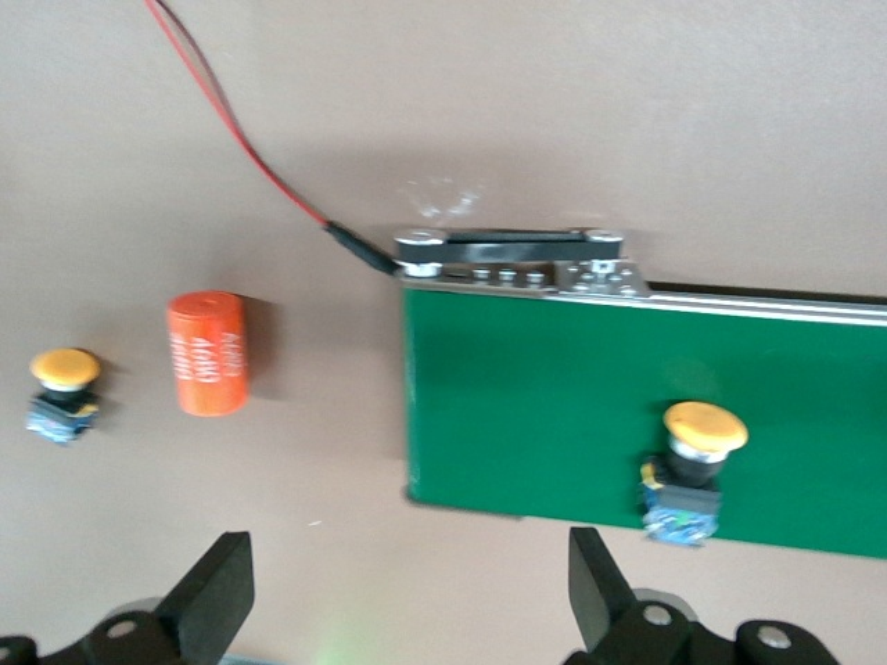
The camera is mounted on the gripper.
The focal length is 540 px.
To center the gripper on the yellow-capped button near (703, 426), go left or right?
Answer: Right
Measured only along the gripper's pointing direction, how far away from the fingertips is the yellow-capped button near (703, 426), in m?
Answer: Roughly 0.119 meters
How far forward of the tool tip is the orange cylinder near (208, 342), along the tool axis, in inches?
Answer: Roughly 7.9 inches
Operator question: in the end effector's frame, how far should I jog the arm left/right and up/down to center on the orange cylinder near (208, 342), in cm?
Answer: Left by 15.1 centimeters, up by 4.2 centimeters
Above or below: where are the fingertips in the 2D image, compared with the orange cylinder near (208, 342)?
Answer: Below
